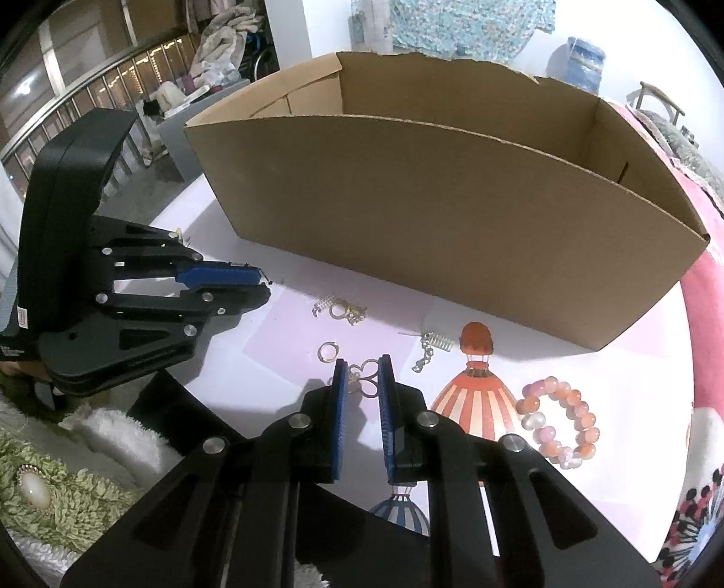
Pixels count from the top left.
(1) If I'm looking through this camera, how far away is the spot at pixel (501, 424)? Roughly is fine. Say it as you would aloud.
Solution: five inches
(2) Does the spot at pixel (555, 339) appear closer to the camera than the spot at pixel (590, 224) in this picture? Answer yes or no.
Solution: no
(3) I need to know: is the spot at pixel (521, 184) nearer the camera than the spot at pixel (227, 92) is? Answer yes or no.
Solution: yes
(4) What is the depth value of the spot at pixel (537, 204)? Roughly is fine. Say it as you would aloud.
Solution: three inches
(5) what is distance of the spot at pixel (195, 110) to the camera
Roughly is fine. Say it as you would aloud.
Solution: thirty-nine inches
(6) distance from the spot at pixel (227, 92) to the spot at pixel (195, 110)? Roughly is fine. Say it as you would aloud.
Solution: seven inches
